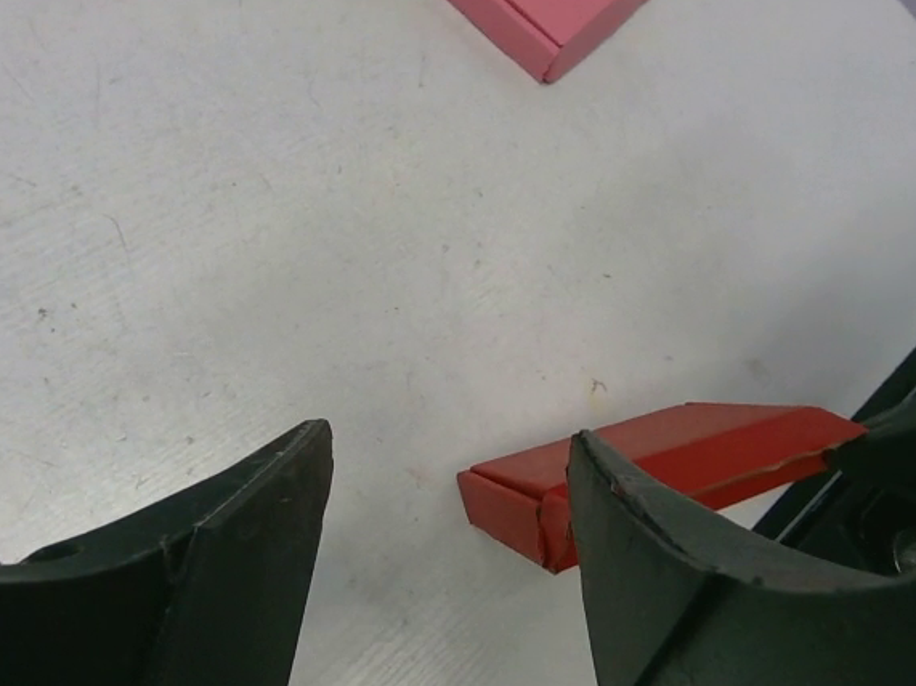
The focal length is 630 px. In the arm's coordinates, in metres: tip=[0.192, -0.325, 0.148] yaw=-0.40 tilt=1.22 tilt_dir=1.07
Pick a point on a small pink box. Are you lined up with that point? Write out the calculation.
Small pink box: pixel (547, 23)
Going straight down, the gripper lands at: (371, 500)
Error right in the image: about 0.074 m
Error up in the image: about 0.253 m
Image right, in the arm's axes = (cos(yaw), sin(yaw)) = (cos(-0.40), sin(-0.40)) = (0.921, -0.389)
Image up, in the arm's axes = (-sin(yaw), cos(yaw)) = (0.389, 0.921)
Move = error right * image right + error up * image up = 0.074 * (0.921, -0.389) + 0.253 * (0.389, 0.921) = (0.167, 0.204) m
New position = tip + move = (0.192, -0.325) + (0.167, 0.204) = (0.359, -0.121) m
Distance to move = sqrt(0.167^2 + 0.204^2) = 0.264 m
Lined up (within 0.02 m)? 0.264 >= 0.02, so no
